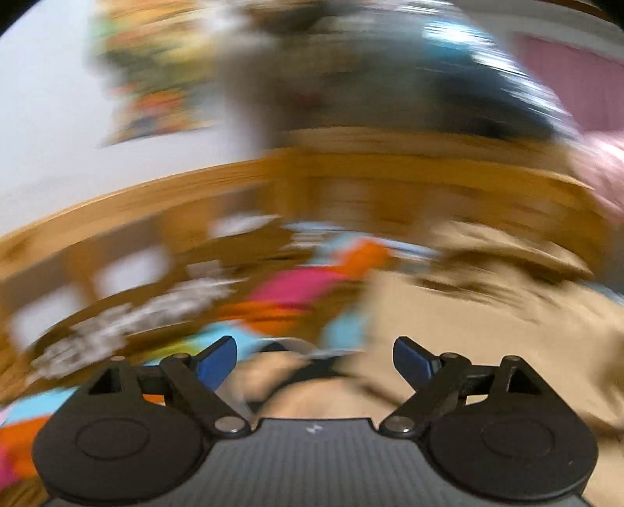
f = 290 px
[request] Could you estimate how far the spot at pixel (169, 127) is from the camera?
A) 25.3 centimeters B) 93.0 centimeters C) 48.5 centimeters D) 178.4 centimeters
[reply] C)
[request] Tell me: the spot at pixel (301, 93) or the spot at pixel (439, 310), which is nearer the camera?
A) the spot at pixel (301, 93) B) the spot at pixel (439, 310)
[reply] B)
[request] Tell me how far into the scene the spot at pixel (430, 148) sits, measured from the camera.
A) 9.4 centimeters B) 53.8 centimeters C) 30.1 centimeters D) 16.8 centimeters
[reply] B)
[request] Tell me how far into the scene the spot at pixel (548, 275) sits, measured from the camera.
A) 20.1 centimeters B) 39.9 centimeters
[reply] B)
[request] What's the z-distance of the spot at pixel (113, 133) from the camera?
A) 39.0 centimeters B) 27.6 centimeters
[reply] A)
